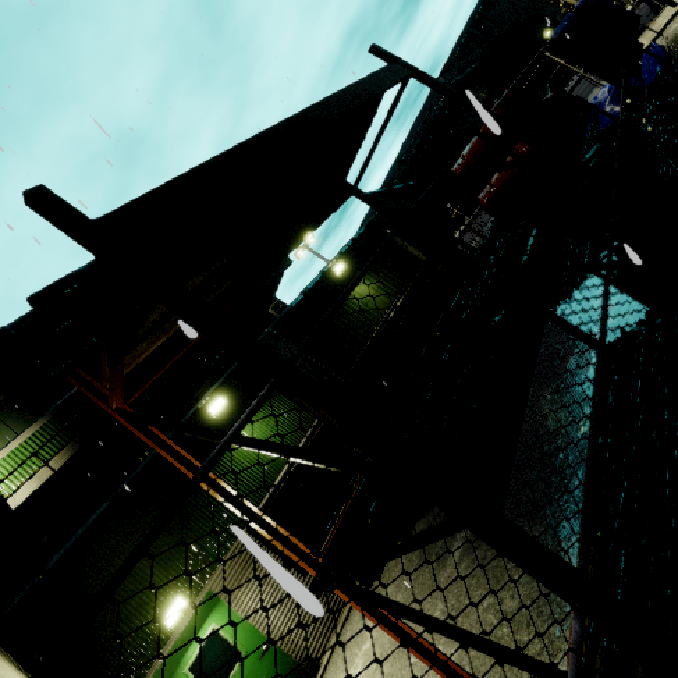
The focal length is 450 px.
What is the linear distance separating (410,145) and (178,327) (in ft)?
164

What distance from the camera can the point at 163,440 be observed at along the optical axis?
3.56 metres

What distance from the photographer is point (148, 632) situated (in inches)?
320

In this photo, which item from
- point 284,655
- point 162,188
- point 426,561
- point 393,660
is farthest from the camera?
point 284,655

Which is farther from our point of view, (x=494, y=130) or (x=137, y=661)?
(x=137, y=661)

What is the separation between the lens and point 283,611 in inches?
360

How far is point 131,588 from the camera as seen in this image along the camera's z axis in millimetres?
8359

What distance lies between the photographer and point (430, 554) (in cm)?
771

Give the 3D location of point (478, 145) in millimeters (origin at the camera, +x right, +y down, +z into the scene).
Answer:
(1813, -2585, 5811)

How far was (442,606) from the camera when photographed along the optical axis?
6461 millimetres

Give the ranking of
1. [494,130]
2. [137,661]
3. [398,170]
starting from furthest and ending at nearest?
[398,170] > [137,661] > [494,130]

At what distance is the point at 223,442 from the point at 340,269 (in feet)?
43.5

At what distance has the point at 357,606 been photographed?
3419mm

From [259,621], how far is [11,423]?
43.0 ft

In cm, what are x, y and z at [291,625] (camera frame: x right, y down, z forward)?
(-96, 543, 907)

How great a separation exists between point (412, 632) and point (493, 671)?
81.0 inches

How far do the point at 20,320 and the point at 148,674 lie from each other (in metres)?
14.2

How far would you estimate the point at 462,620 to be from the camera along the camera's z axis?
5846mm

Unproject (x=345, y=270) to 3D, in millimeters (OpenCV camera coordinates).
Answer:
(185, -2450, 15267)

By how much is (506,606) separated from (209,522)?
20.3 feet

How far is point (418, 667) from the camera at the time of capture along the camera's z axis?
610cm

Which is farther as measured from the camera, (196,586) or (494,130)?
(196,586)

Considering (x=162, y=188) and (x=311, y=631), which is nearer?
(x=162, y=188)
